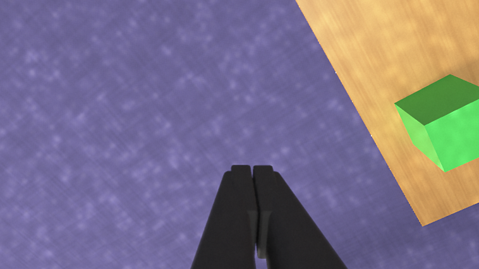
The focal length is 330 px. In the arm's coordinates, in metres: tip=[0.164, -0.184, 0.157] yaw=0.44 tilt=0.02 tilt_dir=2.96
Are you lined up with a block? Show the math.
Block: pixel (443, 121)
Spot straight below the gripper: (237, 73)
Error right in the image ≈ 0.123 m
Error up in the image ≈ -0.017 m
Image right, in the arm's axes = (cos(yaw), sin(yaw)) = (cos(0.44), sin(0.44)) = (0.905, 0.426)
Image up, in the arm's axes = (-sin(yaw), cos(yaw)) = (-0.426, 0.905)
Move = error right × image right + error up × image up = 0.123 × (0.905, 0.426) + (-0.017) × (-0.426, 0.905) = (0.119, 0.037) m
Target = tip + move = (0.164, -0.184) + (0.119, 0.037) = (0.283, -0.147) m
Distance to move = √(0.119² + 0.037²) = 0.125 m
Lined up (within 0.02 m)? 0.125 ≥ 0.02, so no
